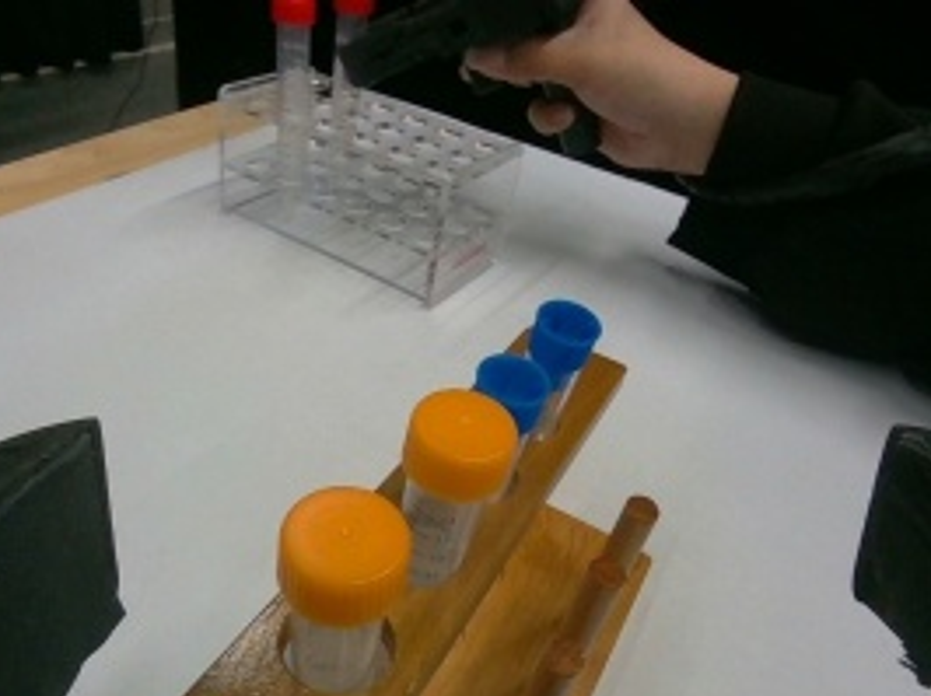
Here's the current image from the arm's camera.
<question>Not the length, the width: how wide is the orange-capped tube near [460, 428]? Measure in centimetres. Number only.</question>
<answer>1.8</answer>
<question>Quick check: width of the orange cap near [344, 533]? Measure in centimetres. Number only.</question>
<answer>2.0</answer>
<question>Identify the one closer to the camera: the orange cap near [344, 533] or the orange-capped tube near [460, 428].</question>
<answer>orange cap</answer>
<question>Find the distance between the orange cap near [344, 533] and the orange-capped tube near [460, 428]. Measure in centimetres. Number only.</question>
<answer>3.5</answer>
